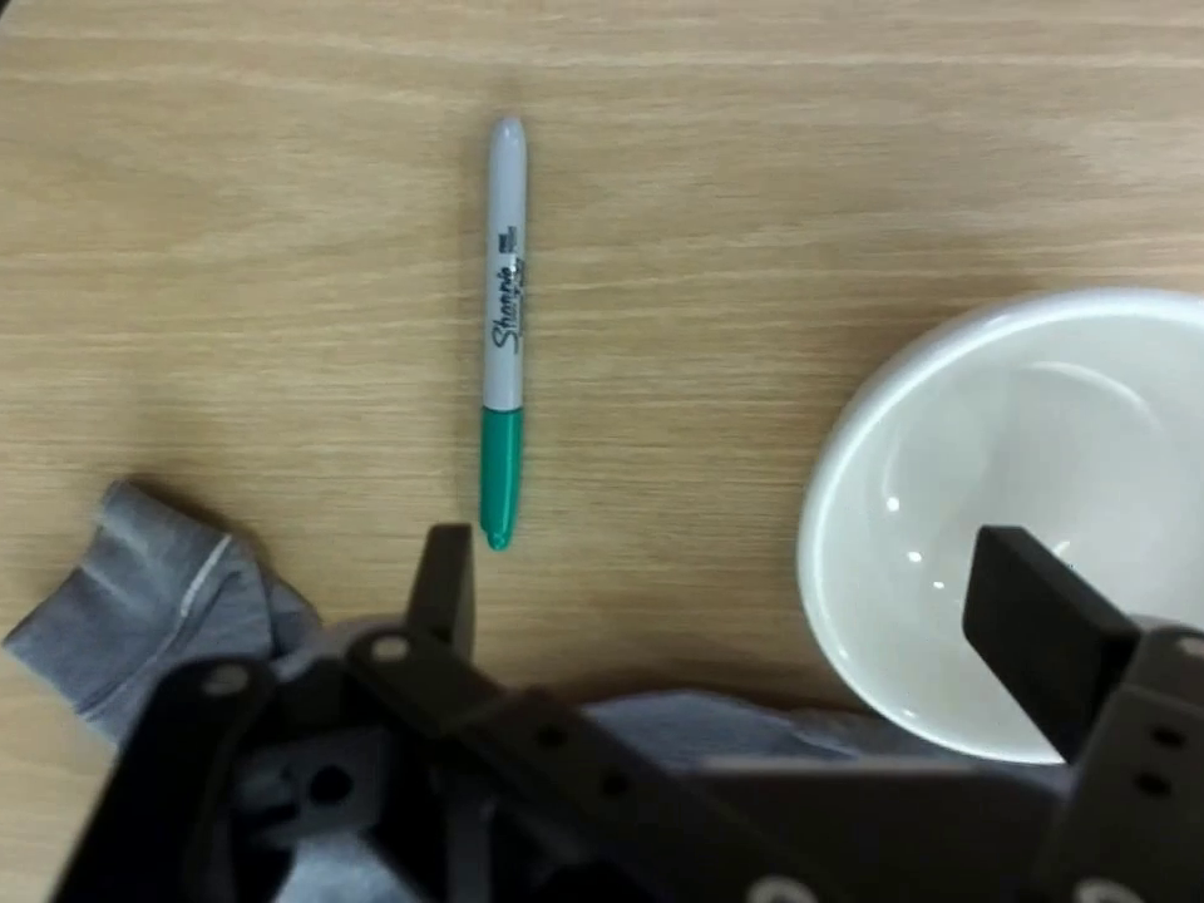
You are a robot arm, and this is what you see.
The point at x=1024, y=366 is 0.0in above the table.
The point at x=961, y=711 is 2.4in above the table.
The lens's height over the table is 11.0in.
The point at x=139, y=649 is 0.7in above the table.
